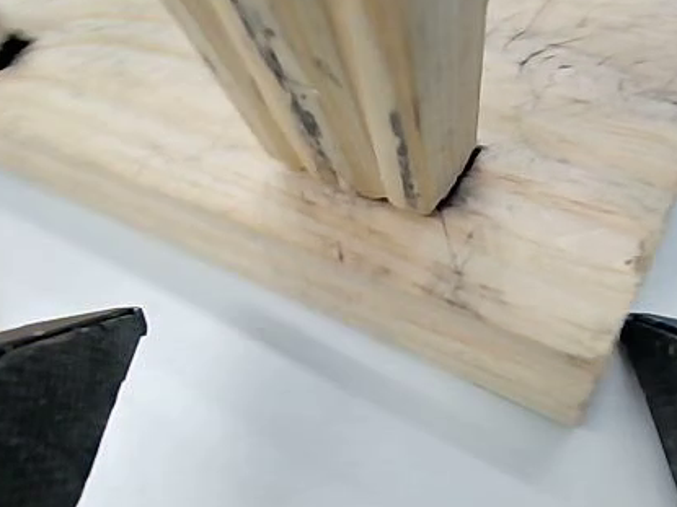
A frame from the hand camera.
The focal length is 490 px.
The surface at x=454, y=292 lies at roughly 75 mm from the camera.
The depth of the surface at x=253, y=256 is 114 mm.
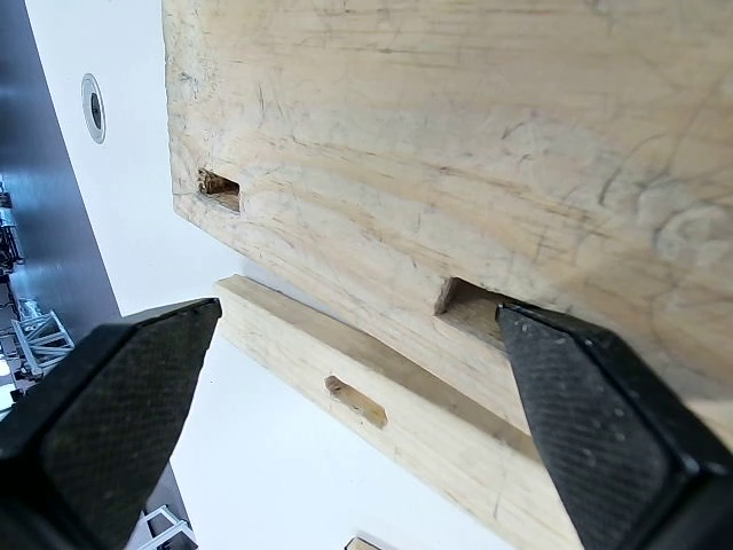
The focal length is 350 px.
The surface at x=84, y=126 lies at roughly 294 mm from the camera.
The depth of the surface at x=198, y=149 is 142 mm.
